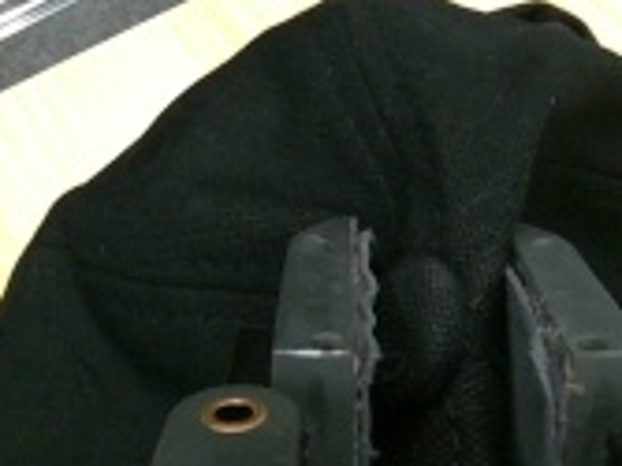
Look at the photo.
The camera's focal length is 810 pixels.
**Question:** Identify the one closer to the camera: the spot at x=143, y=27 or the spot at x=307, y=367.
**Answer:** spot at x=307, y=367

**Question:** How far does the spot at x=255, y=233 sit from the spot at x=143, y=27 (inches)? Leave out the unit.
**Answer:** 15.6

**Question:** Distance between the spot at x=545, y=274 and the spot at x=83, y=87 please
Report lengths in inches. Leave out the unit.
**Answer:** 16.6

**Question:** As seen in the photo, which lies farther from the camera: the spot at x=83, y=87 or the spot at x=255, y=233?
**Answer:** spot at x=83, y=87

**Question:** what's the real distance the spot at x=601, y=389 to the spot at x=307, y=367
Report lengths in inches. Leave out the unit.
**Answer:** 1.1

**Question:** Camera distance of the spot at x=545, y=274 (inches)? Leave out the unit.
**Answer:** 3.6

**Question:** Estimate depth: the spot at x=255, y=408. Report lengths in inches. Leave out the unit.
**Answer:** 2.8

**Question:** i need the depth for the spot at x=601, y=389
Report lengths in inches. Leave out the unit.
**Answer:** 3.0

